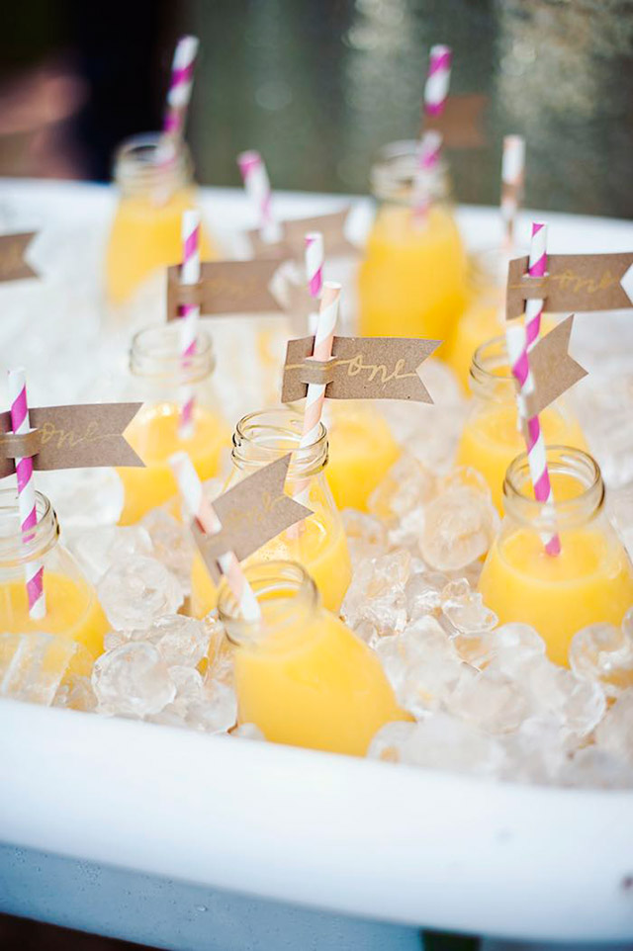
> Tell me the distance between the camera and the small glass bottle at (296, 539).
(1) 67.9 centimeters
(2) 110.7 centimeters
(3) 180.4 centimeters
(4) 294.0 centimeters
1
> What's the biggest dimension of the paper flag tag at (360, 369)?
(1) 6.6 centimeters
(2) 11.8 centimeters
1
> Jaw opening for the white striped straw at (27, 493)?
0.7 centimeters
> How wide is the small glass bottle at (296, 539) where the fingers would close on it?
(1) 10.5 centimeters
(2) 4.3 centimeters
(3) 2.8 centimeters
(4) 6.8 centimeters
4
> What does the yellow juice at (314, 685) measure across?
(1) 5.5 centimeters
(2) 11.2 centimeters
1
